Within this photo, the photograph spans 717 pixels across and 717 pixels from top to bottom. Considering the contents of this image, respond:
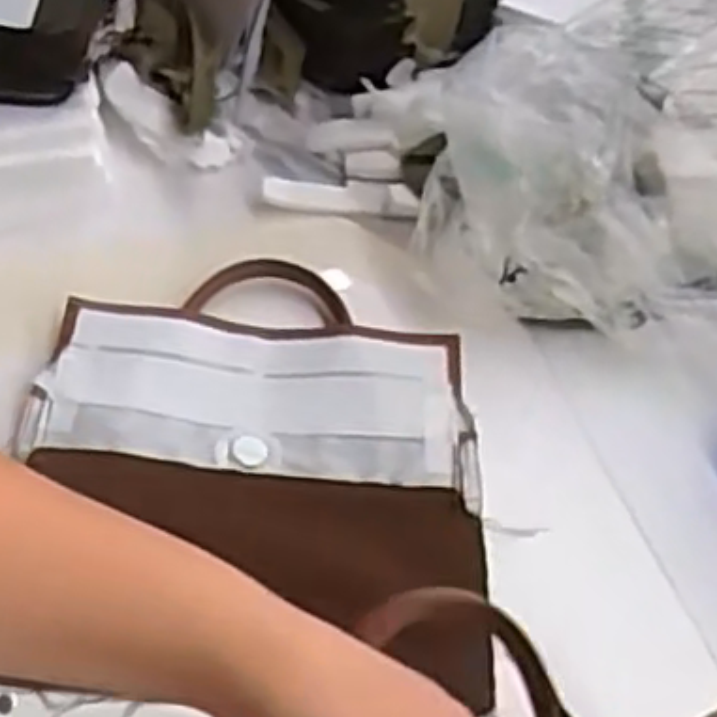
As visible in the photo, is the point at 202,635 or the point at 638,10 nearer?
the point at 202,635

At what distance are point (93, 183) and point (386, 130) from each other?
20.3 cm

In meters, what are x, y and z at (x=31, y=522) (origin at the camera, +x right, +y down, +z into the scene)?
(-0.100, 0.049, 0.345)

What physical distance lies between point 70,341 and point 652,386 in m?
0.34

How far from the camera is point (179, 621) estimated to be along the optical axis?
13.88 inches

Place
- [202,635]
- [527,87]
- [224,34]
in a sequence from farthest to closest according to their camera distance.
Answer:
[224,34], [527,87], [202,635]

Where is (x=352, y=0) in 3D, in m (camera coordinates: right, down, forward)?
(-0.003, -0.233, 0.723)

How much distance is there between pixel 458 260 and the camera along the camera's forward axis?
692 millimetres

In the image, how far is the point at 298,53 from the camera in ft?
2.50

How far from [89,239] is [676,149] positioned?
0.39 meters

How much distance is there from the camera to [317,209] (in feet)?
2.46

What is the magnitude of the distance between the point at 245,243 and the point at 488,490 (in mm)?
224

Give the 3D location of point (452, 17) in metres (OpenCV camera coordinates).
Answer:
(0.064, -0.230, 0.756)

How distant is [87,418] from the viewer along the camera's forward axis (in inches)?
24.51

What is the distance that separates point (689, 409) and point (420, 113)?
256mm

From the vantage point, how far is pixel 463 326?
69.5cm

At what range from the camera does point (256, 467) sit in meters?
0.63

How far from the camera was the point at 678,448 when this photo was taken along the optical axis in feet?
2.13

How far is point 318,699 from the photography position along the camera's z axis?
35.7 cm

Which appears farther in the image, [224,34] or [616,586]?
[224,34]

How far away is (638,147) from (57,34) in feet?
1.27

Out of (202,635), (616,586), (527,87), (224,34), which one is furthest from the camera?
(224,34)

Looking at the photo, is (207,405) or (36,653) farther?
(207,405)
